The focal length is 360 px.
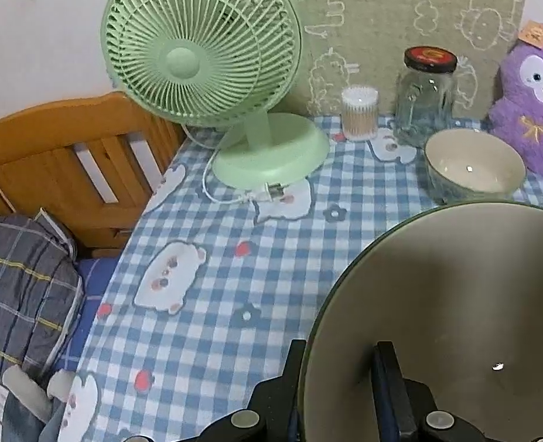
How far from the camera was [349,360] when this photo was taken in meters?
0.101

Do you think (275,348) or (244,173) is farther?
(244,173)

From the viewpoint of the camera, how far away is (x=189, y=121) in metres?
0.401

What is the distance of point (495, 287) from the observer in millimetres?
116

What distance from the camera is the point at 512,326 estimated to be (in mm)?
116

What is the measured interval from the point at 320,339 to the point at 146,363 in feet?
1.016

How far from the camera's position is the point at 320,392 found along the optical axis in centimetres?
8.7

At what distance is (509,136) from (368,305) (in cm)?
45.8

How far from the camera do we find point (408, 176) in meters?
0.457

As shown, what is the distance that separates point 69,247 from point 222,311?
2.376ft

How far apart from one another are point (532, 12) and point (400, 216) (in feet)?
1.251

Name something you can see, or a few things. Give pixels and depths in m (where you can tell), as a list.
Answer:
- cotton swab tub [359, 112]: 0.486 m
- glass jar [423, 94]
- smaller cream bowl [473, 167]: 0.403 m
- bed [43, 176]: 0.782 m
- green fan [207, 53]: 0.306 m

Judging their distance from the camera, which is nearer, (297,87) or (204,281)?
(204,281)

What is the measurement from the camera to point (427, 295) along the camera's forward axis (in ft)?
0.394

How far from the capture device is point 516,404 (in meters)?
0.109

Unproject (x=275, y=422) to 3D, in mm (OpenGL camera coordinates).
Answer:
(-1, -48, -76)

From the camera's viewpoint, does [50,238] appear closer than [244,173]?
No

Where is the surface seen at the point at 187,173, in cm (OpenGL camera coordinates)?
(-13.1, 7.3, -54.4)
